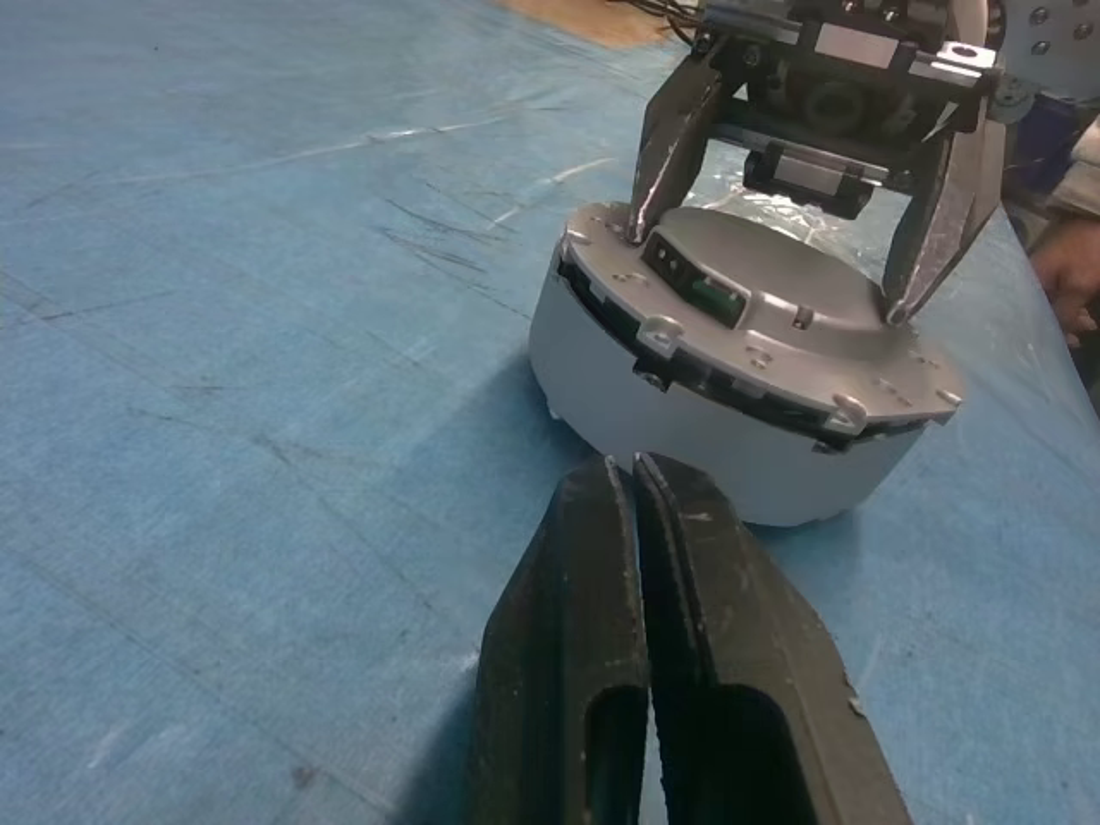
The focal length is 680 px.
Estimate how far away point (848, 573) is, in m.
0.150
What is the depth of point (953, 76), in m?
0.163
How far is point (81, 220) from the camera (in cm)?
17.8
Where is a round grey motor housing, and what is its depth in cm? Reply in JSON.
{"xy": [719, 344], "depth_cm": 12.7}
